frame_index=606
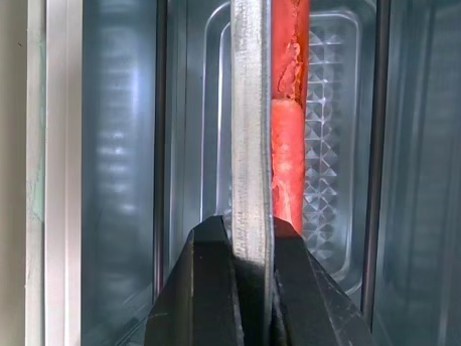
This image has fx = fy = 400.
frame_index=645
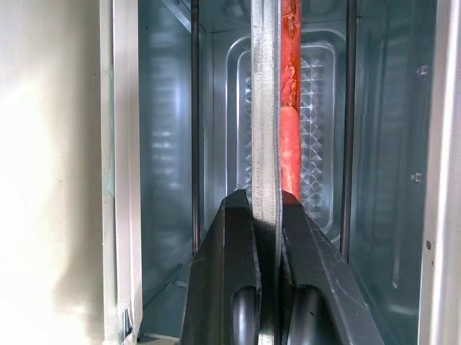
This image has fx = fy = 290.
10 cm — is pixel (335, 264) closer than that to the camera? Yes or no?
Yes.
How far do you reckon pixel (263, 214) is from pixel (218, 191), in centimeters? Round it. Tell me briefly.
Around 30 cm, point to point.
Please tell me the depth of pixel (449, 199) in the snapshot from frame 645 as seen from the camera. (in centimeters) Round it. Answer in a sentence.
Pixel (449, 199) in the snapshot from frame 645 sits about 13 cm away.
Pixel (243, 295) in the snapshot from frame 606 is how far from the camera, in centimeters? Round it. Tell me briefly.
Approximately 7 cm.
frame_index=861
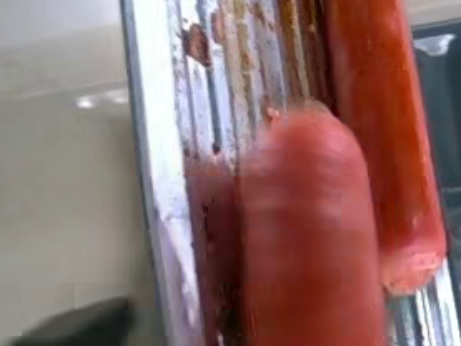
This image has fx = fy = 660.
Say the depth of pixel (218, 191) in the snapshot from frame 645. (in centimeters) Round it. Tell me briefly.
Depth: 37 cm.
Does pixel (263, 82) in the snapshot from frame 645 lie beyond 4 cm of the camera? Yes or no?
Yes.
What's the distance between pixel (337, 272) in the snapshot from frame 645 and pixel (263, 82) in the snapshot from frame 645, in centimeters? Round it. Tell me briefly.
Straight line: 5 cm.
